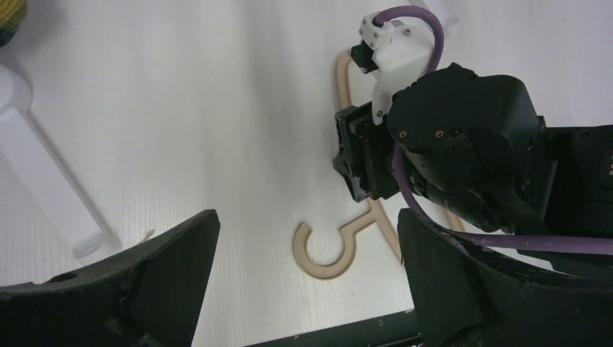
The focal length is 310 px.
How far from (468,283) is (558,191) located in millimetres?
143

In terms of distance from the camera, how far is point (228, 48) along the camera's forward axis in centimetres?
37.1

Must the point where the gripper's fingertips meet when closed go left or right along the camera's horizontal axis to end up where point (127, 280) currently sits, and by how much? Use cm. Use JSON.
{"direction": "left", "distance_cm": 4.3}

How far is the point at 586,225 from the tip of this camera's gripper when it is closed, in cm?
14.5

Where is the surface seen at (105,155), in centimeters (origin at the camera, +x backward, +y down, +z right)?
(-31.7, -1.9, -21.1)

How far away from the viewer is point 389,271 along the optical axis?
0.40 meters

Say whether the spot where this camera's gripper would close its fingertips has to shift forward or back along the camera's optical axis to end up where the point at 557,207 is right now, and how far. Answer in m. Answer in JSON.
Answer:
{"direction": "forward", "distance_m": 0.027}

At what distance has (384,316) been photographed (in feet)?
1.29

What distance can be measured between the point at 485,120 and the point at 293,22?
32.1cm

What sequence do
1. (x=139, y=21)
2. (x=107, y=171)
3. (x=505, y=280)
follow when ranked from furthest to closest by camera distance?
(x=139, y=21) > (x=107, y=171) > (x=505, y=280)

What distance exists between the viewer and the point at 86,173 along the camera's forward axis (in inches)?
12.21

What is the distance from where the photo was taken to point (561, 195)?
0.18 metres

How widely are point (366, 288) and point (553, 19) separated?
593 mm

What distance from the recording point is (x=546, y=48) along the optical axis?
1.802ft

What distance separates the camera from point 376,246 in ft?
1.31

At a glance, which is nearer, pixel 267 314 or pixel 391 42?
pixel 391 42

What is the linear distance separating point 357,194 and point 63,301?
11.25 inches

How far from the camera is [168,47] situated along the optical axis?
35.0cm

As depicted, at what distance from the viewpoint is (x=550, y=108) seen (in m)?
0.53

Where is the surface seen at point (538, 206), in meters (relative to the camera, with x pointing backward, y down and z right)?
(-0.182, 0.019, 0.133)

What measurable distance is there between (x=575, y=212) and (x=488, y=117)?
2.99 inches

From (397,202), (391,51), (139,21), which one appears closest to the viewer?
(391,51)

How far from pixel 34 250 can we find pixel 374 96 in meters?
0.34

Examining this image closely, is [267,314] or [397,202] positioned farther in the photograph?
[397,202]

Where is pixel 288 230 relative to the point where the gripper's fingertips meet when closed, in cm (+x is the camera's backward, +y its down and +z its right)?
(-21.7, 4.7, -2.5)

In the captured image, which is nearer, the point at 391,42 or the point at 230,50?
the point at 391,42

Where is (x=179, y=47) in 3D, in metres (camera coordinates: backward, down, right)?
(-0.354, -0.145, -0.150)
